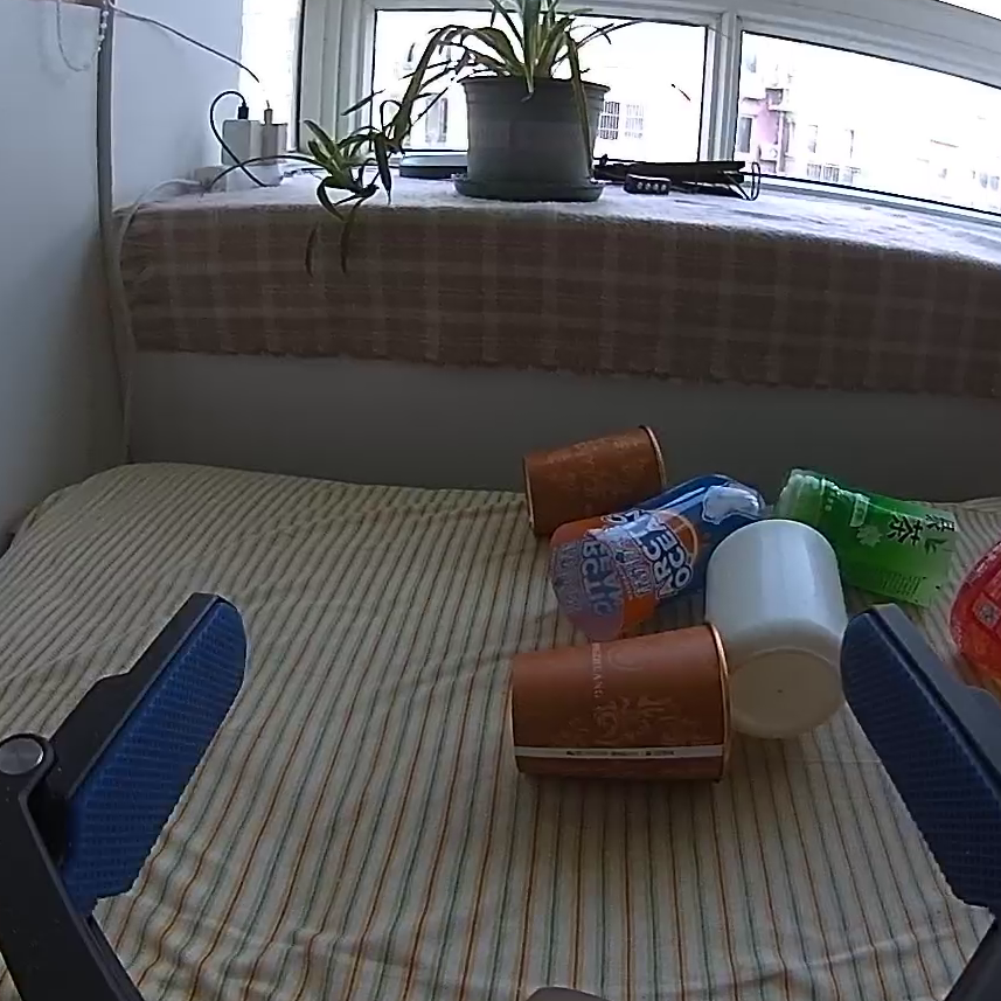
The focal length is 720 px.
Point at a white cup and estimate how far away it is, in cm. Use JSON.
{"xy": [773, 627], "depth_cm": 28.3}
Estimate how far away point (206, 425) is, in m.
0.625
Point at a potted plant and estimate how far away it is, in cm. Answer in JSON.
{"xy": [528, 131], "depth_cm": 62.7}
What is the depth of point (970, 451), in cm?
61.4
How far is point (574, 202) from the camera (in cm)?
64.8
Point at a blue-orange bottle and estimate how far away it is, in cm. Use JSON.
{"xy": [639, 557], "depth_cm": 35.3}
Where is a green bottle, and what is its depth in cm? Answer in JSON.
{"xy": [873, 534], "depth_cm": 39.3}
